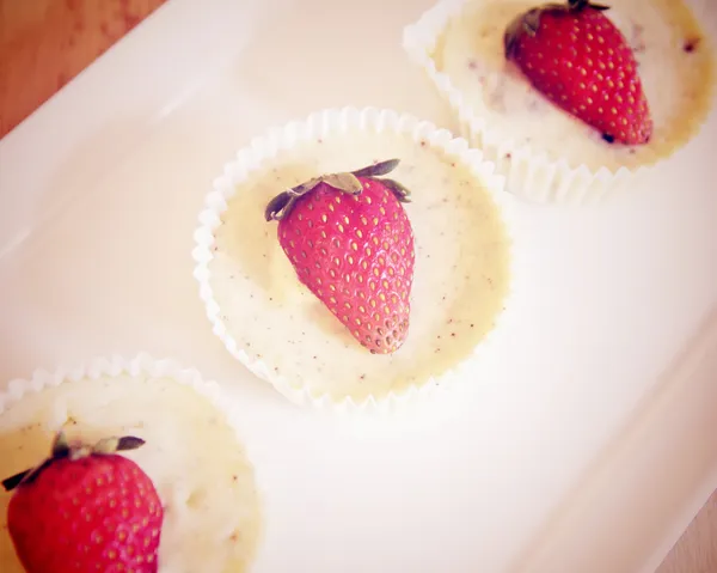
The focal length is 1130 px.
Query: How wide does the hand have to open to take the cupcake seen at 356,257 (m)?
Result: 0.069
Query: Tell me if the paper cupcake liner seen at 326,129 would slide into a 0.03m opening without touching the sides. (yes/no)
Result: No
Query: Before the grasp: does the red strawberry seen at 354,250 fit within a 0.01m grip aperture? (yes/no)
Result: No
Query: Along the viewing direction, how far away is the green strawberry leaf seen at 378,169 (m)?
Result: 0.241
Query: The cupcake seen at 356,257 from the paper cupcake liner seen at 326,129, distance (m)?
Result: 0.044
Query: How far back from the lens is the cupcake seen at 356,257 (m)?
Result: 0.234
